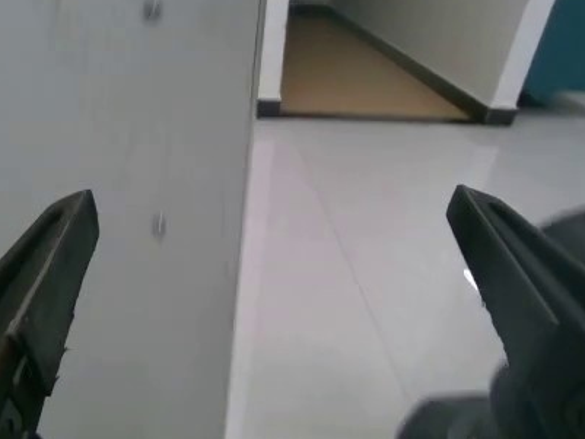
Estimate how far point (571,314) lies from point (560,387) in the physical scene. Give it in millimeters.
roughly 13mm

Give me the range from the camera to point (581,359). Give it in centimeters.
Somewhere near 8.2cm.

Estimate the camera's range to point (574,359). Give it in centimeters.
The depth is 8.3cm.

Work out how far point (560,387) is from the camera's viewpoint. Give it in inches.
3.4in.

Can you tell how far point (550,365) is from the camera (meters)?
About 0.088m from the camera.

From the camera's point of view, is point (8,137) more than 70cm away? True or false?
false

